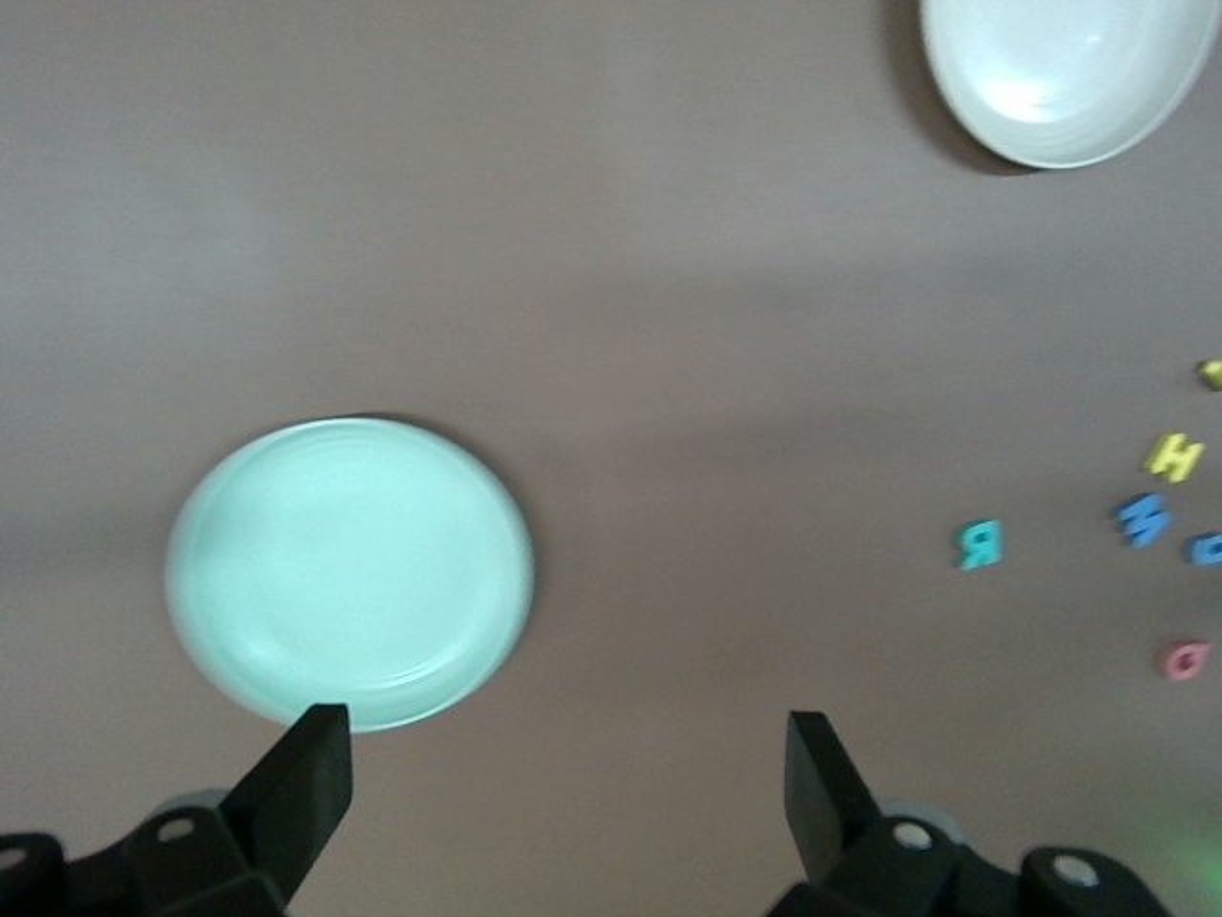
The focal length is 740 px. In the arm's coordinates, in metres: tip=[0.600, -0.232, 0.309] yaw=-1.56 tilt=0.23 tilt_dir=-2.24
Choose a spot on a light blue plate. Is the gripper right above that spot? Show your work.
Light blue plate: at (350, 564)
Where the gripper would land: (509, 455)
Gap right in the image ≈ -0.102 m
Gap up in the image ≈ -0.063 m
Image right, in the arm's axes = (cos(yaw), sin(yaw)) = (cos(-1.56), sin(-1.56)) = (0.011, -1.000)
Image up, in the arm's axes = (-sin(yaw), cos(yaw)) = (1.000, 0.011)
Move = gap right · image right + gap up · image up = -0.102 · (0.011, -1.000) + (-0.063) · (1.000, 0.011) = (-0.064, 0.101) m
Target = tip + move = (0.600, -0.232) + (-0.064, 0.101) = (0.536, -0.131) m
Distance to move = √((-0.064)² + 0.101²) = 0.120 m
Lined up (within 0.02 m)? 0.120 ≥ 0.02, so no
